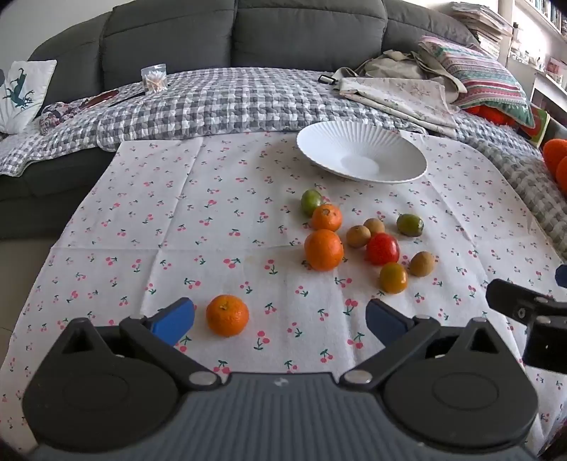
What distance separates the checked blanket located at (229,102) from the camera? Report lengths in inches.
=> Around 19.0 inches.
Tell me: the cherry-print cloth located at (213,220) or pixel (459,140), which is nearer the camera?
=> The cherry-print cloth located at (213,220).
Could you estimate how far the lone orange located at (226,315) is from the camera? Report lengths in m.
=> Around 0.202 meters.
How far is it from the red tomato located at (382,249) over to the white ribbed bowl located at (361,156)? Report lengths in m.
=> Around 0.235 meters.
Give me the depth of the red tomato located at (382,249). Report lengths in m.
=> Around 0.253 meters.
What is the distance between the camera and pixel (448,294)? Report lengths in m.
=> Around 0.239 meters.
